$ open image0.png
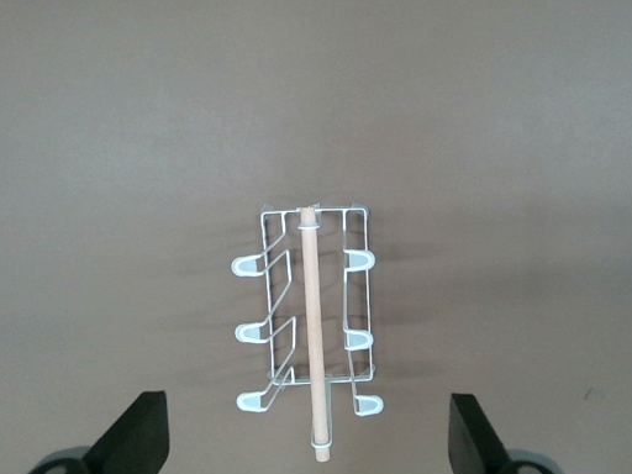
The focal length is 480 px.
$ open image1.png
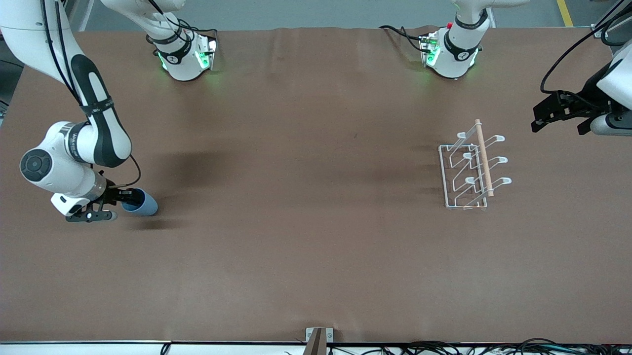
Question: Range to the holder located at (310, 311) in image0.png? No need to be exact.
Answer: ~446 mm.

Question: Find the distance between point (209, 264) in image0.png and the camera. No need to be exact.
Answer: ~626 mm.

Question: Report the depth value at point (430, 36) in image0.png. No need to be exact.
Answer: ~584 mm.

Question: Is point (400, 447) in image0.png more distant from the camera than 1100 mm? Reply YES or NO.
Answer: NO.

